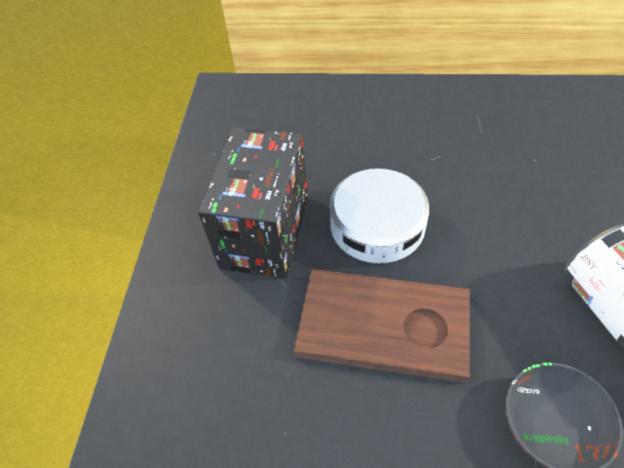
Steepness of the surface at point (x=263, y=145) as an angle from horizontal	0 degrees
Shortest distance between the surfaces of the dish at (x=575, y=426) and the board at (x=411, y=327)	2.7 centimeters
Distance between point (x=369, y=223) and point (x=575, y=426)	20.7 centimeters
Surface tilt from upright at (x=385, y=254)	0 degrees
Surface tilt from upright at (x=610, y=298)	21 degrees
